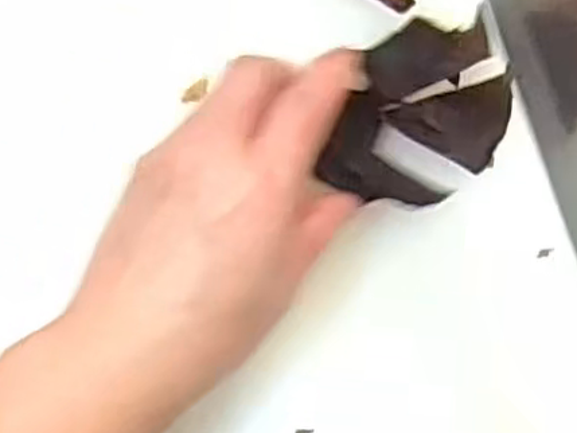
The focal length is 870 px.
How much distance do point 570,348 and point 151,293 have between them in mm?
171

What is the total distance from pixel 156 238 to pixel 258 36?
109 millimetres

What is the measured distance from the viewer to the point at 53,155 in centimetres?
35.1

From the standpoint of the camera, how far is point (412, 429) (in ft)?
1.14

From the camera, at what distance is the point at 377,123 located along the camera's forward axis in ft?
1.15

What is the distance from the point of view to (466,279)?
0.35m

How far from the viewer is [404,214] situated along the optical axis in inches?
13.71

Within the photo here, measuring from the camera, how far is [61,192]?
1.156ft

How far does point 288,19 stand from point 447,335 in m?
0.14

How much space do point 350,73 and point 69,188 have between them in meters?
0.12

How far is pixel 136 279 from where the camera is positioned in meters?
0.28

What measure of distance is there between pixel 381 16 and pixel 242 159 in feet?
0.34

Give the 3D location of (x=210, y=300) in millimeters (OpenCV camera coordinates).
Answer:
(-24, 26, 275)

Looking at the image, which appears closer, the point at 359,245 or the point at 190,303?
the point at 190,303

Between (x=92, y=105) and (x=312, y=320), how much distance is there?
11.9cm

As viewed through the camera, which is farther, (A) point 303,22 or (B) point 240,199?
(A) point 303,22

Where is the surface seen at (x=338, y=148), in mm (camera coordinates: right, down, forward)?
(20, -27, 346)

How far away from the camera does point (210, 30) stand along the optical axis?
35.4cm

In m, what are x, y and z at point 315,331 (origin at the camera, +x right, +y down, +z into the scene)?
(0.011, 0.046, 0.346)

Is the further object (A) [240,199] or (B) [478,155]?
(B) [478,155]

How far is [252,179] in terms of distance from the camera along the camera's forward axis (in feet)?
0.92
